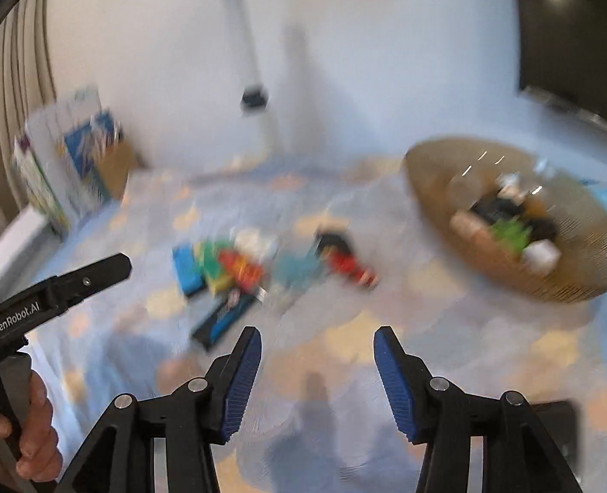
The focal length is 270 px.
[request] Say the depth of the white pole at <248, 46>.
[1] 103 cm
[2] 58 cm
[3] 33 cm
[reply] 3
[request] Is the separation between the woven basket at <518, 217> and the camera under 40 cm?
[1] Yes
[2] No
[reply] 1
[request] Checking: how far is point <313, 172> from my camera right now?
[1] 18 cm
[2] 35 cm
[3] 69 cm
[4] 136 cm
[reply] 2
